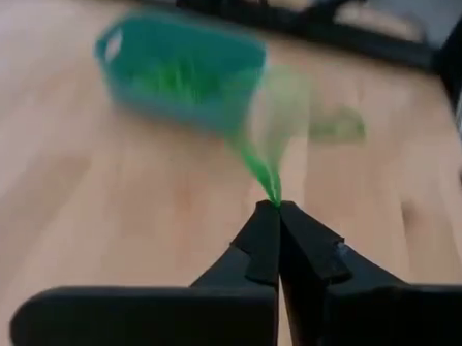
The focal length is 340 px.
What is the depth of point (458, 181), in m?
0.35
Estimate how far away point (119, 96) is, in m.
0.33
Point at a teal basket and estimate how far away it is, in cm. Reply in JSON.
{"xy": [175, 61], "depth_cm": 37.7}
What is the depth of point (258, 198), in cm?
29.5
